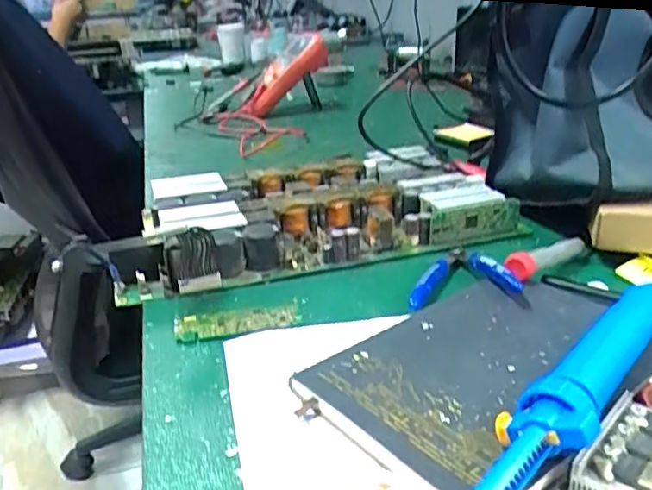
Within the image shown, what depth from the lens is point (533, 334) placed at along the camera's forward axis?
0.392 metres

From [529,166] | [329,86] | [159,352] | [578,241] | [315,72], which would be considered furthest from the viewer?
[329,86]

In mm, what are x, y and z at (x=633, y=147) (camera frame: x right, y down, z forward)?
(255, -81, 505)

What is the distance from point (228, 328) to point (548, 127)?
35.0 centimetres

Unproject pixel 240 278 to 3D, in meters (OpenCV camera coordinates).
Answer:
(-0.070, 0.027, 0.497)

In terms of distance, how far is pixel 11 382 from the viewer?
5.766ft

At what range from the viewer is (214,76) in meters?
1.467

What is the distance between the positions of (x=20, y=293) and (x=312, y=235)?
4.219 ft

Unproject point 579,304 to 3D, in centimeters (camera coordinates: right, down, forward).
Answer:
(17.8, 4.2, 42.6)

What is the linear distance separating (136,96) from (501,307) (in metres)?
1.239

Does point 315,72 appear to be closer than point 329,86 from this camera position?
Yes

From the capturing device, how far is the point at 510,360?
1.208 ft

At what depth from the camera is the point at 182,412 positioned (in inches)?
13.90

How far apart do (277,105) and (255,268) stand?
634 mm

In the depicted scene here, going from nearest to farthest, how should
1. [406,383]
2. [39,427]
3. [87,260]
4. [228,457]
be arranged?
[228,457]
[406,383]
[87,260]
[39,427]

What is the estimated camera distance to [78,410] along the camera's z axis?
60.45 inches

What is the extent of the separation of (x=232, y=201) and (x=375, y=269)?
0.150 m

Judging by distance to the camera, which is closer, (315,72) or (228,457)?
(228,457)

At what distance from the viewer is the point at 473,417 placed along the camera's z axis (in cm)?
32.0

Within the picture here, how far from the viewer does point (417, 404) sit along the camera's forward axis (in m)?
0.332

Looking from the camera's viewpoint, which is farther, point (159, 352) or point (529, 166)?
point (529, 166)

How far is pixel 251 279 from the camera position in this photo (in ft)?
1.629

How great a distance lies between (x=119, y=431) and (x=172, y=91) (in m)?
0.784
